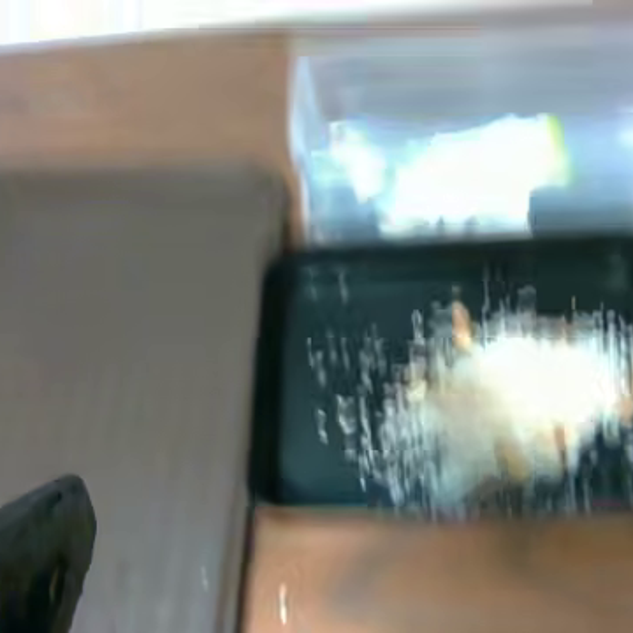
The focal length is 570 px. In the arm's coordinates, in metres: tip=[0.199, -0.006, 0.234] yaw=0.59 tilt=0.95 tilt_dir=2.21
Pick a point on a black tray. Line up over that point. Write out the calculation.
Black tray: pixel (350, 292)
Going straight down, the gripper lands at: (394, 606)
Offset right in the picture: about -0.028 m
Offset up in the picture: about 0.205 m
Picture right, in the arm's axes = (cos(yaw), sin(yaw)) = (cos(0.59), sin(0.59)) = (0.831, 0.556)
Picture up, in the arm's axes = (-sin(yaw), cos(yaw)) = (-0.556, 0.831)
Move = offset right * picture right + offset up * picture up = -0.028 * (0.831, 0.556) + 0.205 * (-0.556, 0.831) = (-0.137, 0.155) m
Goal = tip + move = (0.199, -0.006) + (-0.137, 0.155) = (0.062, 0.149) m
Length of the move = sqrt((-0.137)^2 + 0.155^2) = 0.207 m
Already lined up (within 0.02 m)? 0.207 >= 0.02, so no
